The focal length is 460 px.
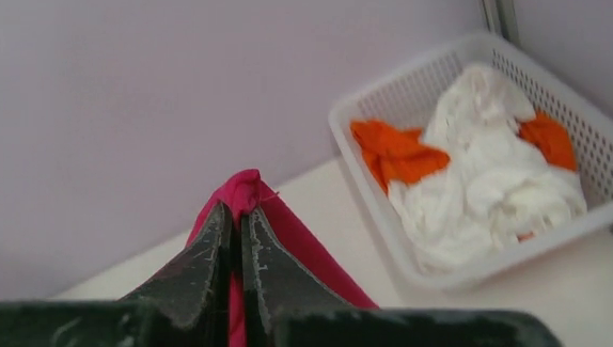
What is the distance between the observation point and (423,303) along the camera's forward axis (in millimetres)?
590

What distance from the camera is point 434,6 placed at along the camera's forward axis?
0.67 m

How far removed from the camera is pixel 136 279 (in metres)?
0.82

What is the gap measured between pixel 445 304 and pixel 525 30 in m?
0.38

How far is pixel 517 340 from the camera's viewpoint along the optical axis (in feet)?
0.12

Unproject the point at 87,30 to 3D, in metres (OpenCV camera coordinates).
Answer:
(-0.288, -0.188, 0.567)

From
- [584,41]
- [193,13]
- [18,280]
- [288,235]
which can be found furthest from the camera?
[18,280]

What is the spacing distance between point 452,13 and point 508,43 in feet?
0.31

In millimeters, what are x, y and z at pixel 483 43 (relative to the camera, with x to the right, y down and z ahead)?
(255, -191, 695)

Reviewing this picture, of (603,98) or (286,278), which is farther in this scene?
(603,98)

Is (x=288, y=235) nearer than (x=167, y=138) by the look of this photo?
Yes

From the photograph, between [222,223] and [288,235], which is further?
[288,235]

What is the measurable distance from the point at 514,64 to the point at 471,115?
9.0 cm

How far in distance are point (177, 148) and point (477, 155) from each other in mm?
438

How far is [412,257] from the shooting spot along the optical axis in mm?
536

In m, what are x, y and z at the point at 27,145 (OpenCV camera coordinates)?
(-0.428, -0.041, 0.658)

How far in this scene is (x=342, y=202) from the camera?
742 millimetres

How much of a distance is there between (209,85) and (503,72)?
1.372ft

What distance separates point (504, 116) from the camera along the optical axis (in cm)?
60.9

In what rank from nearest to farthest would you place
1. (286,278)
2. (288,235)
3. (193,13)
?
(286,278), (288,235), (193,13)

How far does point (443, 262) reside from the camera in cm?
53.1

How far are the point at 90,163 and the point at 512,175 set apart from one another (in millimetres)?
597

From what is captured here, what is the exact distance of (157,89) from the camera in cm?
64.7
